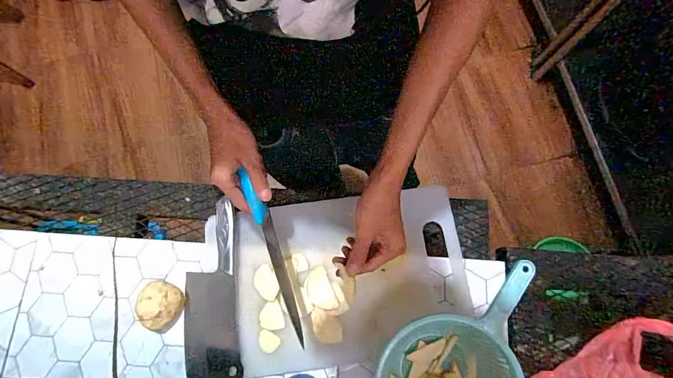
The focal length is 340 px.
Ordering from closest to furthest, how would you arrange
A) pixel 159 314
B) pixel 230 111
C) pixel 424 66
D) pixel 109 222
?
pixel 424 66
pixel 230 111
pixel 159 314
pixel 109 222

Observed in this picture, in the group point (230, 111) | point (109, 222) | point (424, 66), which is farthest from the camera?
point (109, 222)

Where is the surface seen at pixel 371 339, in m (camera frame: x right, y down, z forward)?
(0.051, 0.224, 0.508)

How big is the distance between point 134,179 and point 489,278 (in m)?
0.619

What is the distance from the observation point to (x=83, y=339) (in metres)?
0.512

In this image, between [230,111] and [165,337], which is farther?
[165,337]

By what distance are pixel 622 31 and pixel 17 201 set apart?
3.219 ft

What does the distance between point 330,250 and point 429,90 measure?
292 millimetres

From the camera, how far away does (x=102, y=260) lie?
0.543 metres

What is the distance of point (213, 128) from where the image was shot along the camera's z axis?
423mm

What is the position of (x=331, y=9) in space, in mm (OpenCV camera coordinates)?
(-5, -167, 318)

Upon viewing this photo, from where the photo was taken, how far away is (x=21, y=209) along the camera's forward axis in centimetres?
57.3

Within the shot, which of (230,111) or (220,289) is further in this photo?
(220,289)

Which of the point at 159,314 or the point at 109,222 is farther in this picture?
the point at 109,222

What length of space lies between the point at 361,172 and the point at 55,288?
1.675ft

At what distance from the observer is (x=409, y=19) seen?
420mm

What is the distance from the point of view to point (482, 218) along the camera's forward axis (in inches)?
22.24

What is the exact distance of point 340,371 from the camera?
0.512 meters

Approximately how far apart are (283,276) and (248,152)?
16.3cm

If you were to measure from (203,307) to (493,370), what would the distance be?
42.9cm

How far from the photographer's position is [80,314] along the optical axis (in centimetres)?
52.4

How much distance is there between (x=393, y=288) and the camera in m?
0.527

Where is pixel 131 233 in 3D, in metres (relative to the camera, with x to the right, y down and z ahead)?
(-0.335, 0.073, 0.560)
